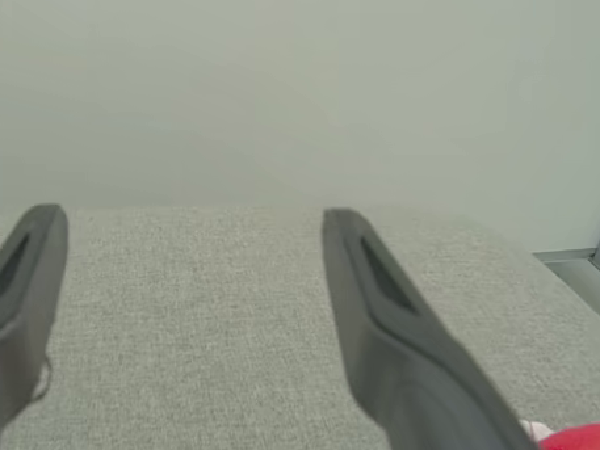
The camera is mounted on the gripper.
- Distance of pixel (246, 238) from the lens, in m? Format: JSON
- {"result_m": 0.378}
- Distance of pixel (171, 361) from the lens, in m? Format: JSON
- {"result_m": 0.281}
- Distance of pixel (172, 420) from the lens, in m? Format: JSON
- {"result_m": 0.256}
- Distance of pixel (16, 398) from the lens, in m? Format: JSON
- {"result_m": 0.080}
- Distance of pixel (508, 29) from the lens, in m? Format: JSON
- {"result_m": 0.712}
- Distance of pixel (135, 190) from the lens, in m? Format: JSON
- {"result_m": 0.679}
